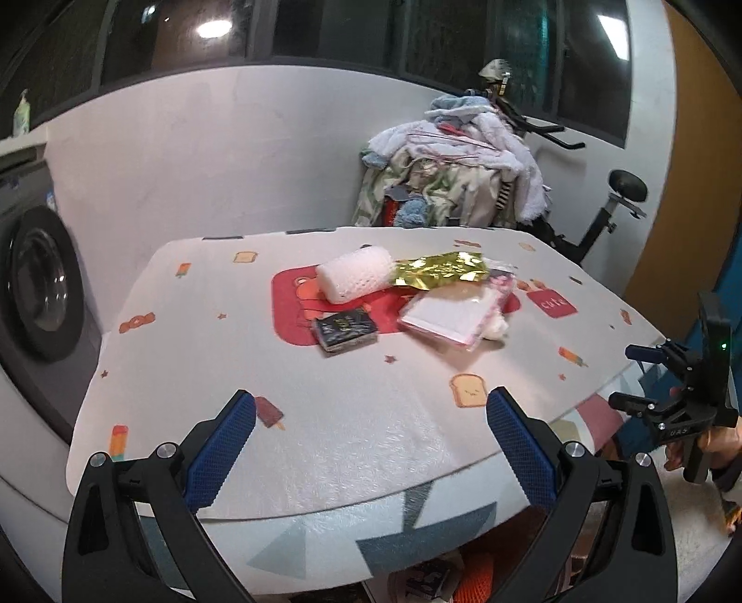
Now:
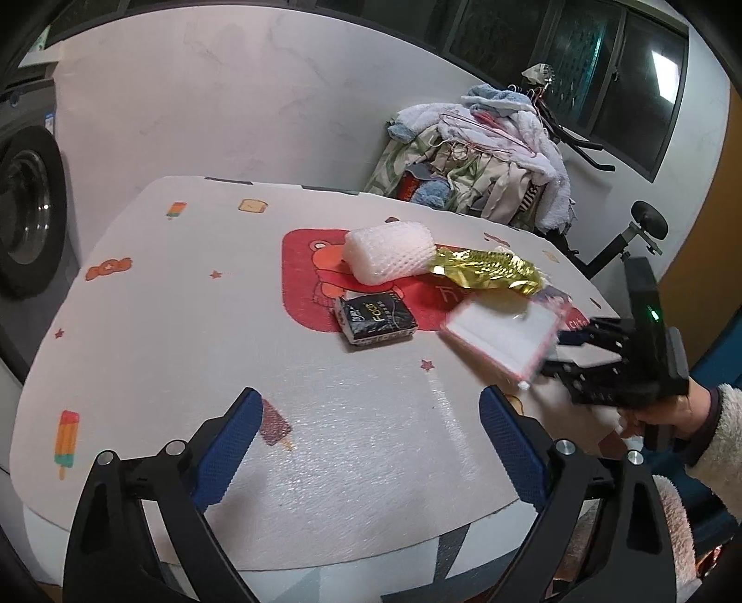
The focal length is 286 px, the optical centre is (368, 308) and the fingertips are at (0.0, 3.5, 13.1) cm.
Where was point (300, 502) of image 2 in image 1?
[290, 468]
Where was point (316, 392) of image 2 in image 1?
[301, 389]
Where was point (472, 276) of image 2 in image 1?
[428, 279]
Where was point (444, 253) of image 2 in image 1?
[403, 266]
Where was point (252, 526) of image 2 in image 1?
[253, 487]
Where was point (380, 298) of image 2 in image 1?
[349, 312]
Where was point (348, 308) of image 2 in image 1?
[321, 324]
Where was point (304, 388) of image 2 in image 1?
[292, 386]
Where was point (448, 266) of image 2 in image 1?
[407, 276]
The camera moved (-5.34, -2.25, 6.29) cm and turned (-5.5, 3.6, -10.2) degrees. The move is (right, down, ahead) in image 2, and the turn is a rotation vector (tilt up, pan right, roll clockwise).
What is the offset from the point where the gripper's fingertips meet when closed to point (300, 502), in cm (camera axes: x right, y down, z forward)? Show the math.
Same point in image 1: (290, 468)
Lens distortion: too large to triangulate
Estimated depth ≈ 13.8 cm
Right of the camera ≈ -4.1 cm
Down from the camera ≈ 11.6 cm
From the fingertips = (right, down, depth) - fingertips = (-4.1, 11.6, 13.8) - (0.0, 3.5, 13.1) = (-4.1, 8.1, 0.7) cm
Would the fingertips close on that exact spot? no
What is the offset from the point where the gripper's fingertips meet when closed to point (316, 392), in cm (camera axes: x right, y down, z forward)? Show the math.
Same point in image 1: (301, 389)
Lens distortion: small
Corrected for the turn = (301, 389) rotated by (5.5, -3.6, 10.2) degrees = (272, 347)
Disparity in y = 347 - 392 = -45 px
Pixels from centre = 347 - 308 = 39 px
Depth = (focal length × move down - pixels from centre × move ahead) / disparity = (286 × (-2.25) - 39 × 6.29) / (-45) = (-643.5 - 245.31) / (-45) = -888.81 / (-45) = 19.8 cm
Right of the camera ≈ -3.8 cm
Down from the camera ≈ 6.1 cm
From the fingertips = (right, down, depth) - fingertips = (-3.8, 6.1, 19.8) - (0.0, 3.5, 13.1) = (-3.8, 2.6, 6.7) cm
Would the fingertips close on that exact spot? no
